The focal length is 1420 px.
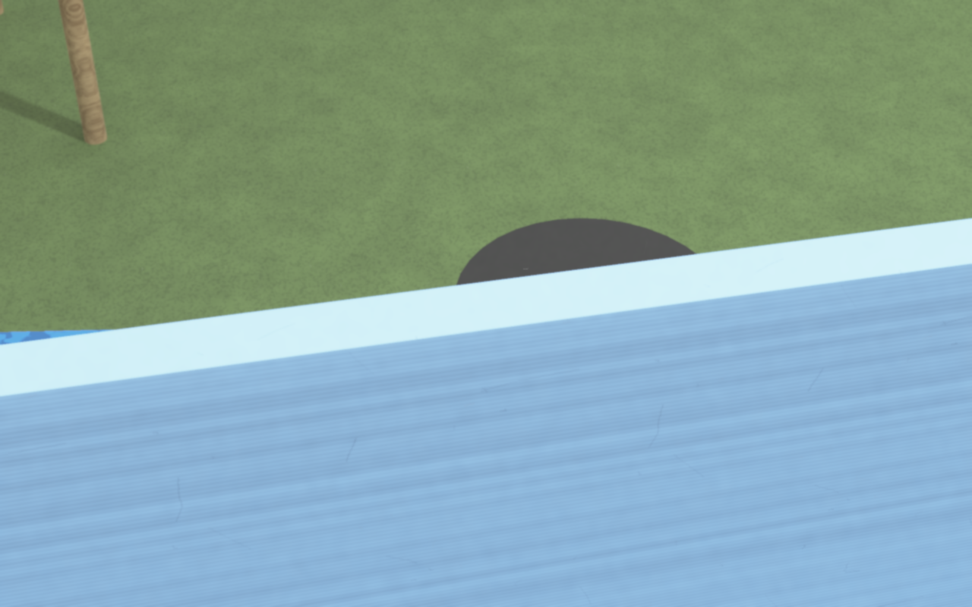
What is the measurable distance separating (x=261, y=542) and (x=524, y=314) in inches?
1.65

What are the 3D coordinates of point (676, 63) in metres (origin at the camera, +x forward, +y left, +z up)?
(1.989, -0.267, 0.336)

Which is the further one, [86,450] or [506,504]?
[506,504]

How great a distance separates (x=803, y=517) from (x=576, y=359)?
0.048m

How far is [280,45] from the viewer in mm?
1998

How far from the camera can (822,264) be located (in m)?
0.161

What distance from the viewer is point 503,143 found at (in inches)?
72.01

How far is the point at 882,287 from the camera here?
0.161m

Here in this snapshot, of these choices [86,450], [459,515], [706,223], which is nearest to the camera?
[86,450]

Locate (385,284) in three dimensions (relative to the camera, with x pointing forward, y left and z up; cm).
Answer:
(160.8, 11.4, 2.1)

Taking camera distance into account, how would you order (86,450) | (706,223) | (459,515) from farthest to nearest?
(706,223) > (459,515) > (86,450)

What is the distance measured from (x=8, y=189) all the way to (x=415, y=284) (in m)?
0.526

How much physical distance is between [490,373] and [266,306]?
4.723 ft

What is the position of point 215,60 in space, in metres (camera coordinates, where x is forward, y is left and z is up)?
(1.965, 0.374, 0.336)

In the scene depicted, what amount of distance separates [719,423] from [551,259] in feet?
0.252

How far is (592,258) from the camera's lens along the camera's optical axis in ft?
0.794

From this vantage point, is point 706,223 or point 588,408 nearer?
point 588,408

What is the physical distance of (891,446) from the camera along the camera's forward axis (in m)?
0.180

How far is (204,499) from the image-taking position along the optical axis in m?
0.158

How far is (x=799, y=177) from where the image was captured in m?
1.788

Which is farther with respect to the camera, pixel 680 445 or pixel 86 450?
pixel 680 445

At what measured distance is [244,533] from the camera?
16.3 centimetres
